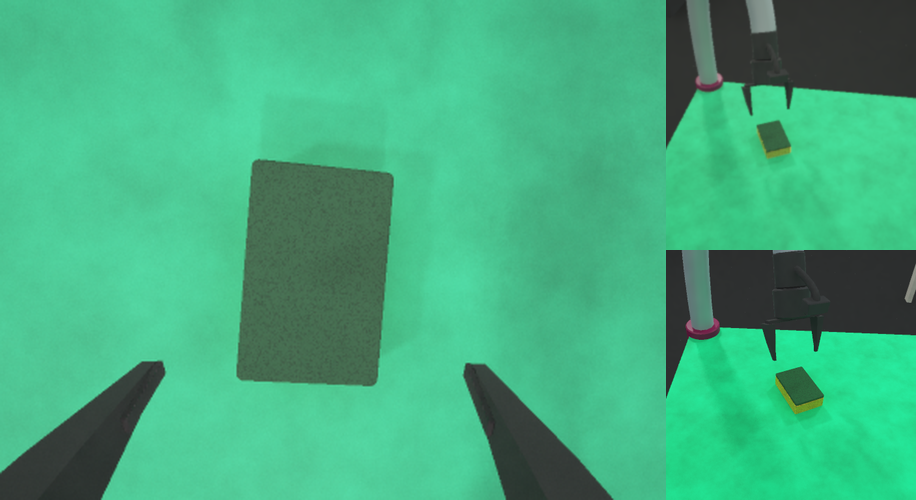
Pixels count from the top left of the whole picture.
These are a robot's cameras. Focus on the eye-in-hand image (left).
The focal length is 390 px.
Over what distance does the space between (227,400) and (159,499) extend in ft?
0.211

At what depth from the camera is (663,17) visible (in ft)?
0.762

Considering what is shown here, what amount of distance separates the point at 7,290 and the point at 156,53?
5.74 inches

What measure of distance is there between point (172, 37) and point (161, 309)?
0.144 metres

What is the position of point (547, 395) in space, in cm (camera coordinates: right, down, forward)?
(12.9, 8.8, 22.7)

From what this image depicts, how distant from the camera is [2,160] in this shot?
20.4cm

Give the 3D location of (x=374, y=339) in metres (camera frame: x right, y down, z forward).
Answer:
(0.020, 0.043, 0.186)

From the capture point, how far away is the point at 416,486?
0.221 metres

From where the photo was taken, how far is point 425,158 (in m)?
0.221

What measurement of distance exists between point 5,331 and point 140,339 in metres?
0.067

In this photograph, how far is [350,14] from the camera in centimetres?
21.8

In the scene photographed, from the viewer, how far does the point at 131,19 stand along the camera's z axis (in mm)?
209

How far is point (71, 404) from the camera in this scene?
207mm

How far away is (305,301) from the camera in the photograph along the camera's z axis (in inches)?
7.24

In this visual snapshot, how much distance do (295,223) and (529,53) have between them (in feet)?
0.566

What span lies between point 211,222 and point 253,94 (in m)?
0.073

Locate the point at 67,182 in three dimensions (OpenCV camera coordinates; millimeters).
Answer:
(-138, -35, 207)

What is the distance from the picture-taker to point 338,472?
218 mm
